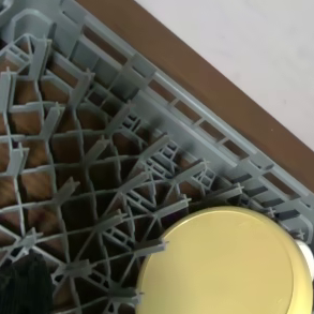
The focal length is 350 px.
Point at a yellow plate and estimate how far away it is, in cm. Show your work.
Position in the image: (221, 273)
Endpoints: (139, 272), (313, 272)
Apparent size = 313 − 139 = 174 px
Physical size ≈ 17.8 cm
Depth = focal length × physical size ÷ apparent size = 350 × 17.8 ÷ 174 = 35.8 cm
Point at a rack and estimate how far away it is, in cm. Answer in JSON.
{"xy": [17, 199], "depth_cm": 36.3}
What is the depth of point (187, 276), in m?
0.352
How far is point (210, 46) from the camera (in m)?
0.566
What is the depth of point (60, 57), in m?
0.438
